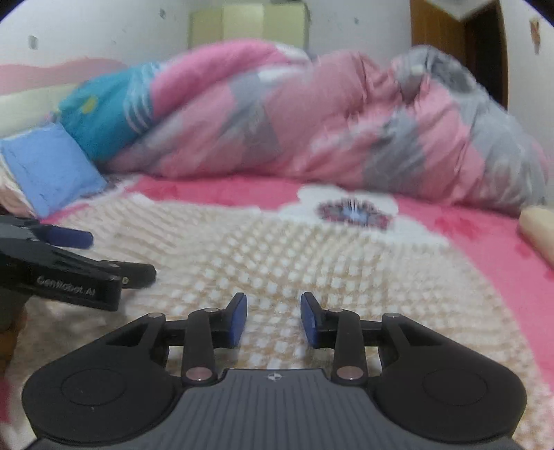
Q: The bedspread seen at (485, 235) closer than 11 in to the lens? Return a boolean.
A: False
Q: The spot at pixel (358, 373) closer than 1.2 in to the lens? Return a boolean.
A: False
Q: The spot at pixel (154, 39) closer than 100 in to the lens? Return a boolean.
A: True
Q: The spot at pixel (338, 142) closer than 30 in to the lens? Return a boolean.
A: True
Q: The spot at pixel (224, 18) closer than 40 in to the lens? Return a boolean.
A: False
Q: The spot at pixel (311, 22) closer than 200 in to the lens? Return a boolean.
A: True
